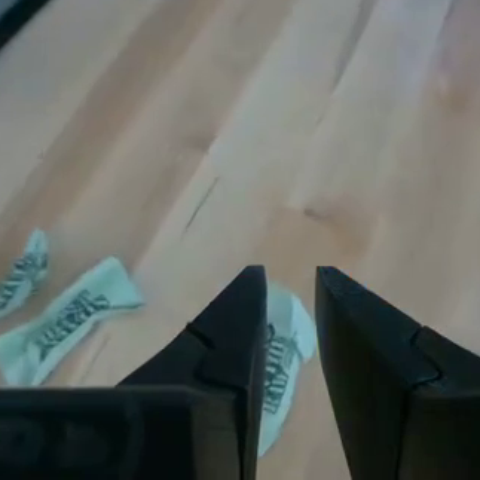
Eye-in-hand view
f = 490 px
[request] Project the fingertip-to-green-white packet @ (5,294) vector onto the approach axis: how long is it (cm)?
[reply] Approximately 7.1 centimeters.
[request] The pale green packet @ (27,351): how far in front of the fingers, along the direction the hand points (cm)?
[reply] 5.9 centimeters or so.
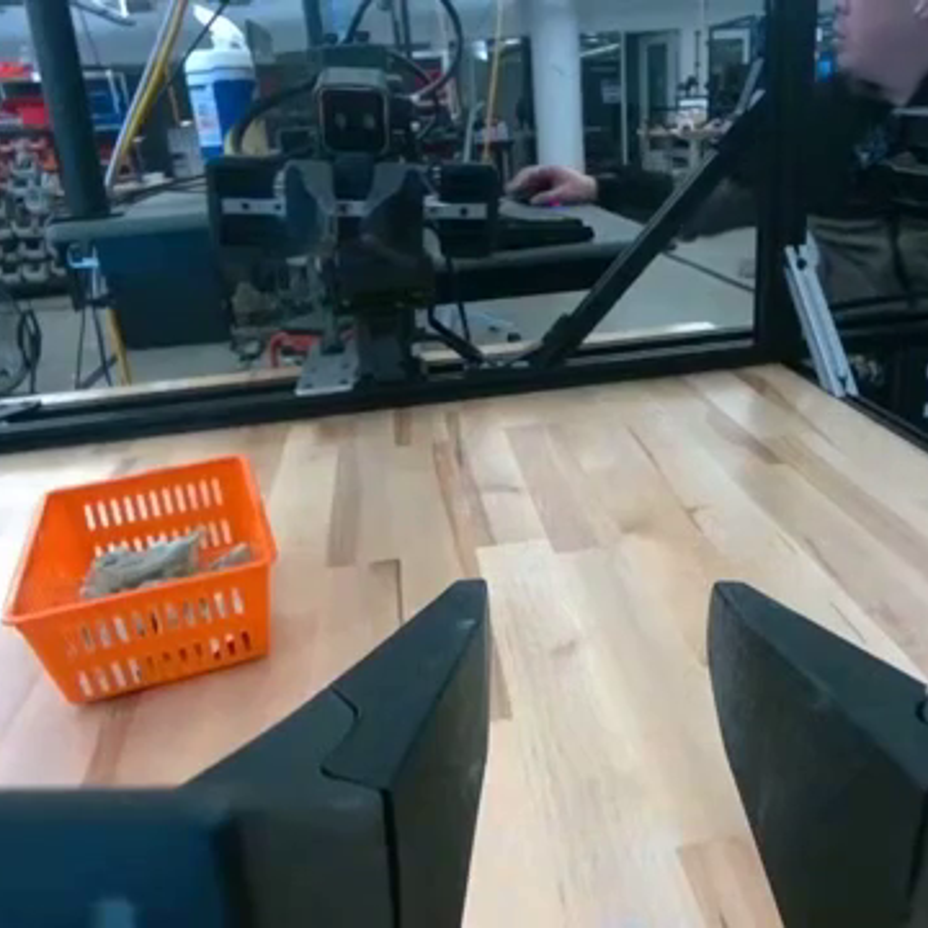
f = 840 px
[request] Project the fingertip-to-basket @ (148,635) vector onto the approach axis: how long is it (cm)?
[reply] Approximately 22.8 centimeters.
